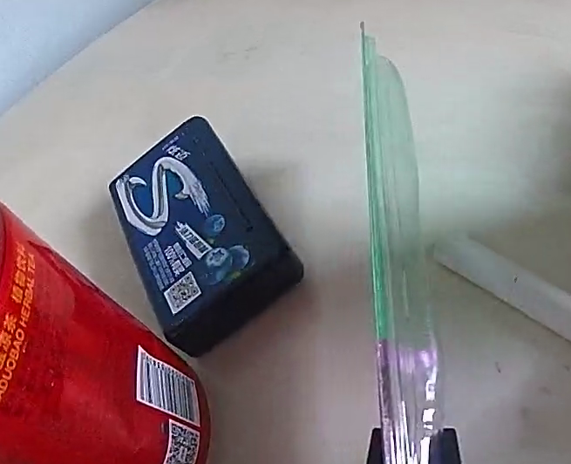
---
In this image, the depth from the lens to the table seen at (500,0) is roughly 25.2 cm.
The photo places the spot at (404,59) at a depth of 24.0 cm.
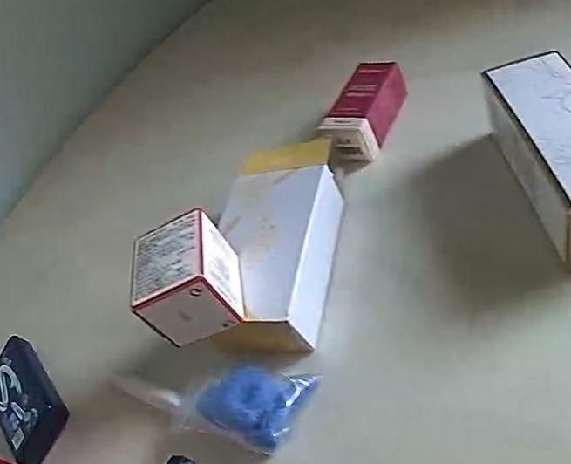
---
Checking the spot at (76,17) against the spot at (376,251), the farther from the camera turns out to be the spot at (76,17).
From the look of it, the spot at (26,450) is 29.9 cm from the camera.
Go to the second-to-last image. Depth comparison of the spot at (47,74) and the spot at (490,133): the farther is the spot at (47,74).
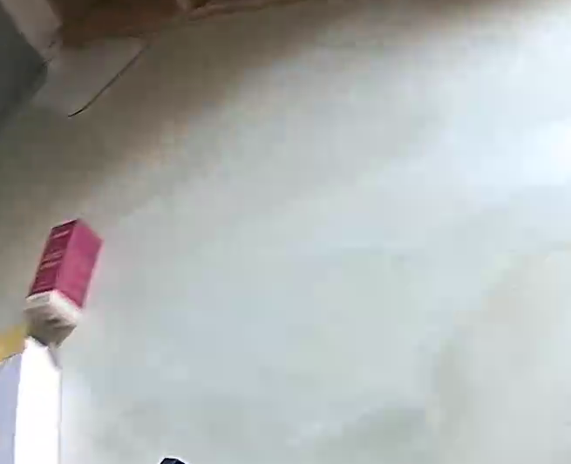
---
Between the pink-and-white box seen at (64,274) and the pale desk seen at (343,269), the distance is 18.5 cm.
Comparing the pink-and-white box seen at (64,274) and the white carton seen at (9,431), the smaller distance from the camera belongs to the white carton.
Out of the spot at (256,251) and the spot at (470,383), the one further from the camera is the spot at (256,251).
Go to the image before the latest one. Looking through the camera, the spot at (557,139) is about 22.4 cm away.
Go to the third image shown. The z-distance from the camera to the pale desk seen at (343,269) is 28.1 cm.
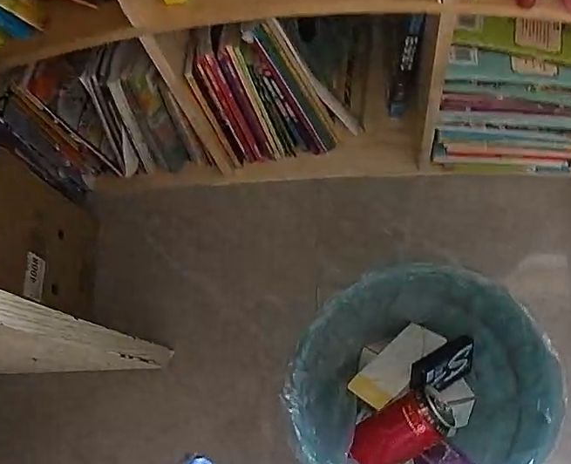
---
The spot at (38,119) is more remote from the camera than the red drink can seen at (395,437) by 15.4 cm.
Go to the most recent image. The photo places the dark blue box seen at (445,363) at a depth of 57.9 cm.
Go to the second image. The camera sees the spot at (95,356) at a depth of 33.9 cm.
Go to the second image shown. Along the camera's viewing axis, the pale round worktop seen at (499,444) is 20.2 cm out.
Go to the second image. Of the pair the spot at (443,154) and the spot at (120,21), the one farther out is the spot at (120,21).
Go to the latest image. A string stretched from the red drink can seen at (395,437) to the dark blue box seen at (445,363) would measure 11.1 cm.
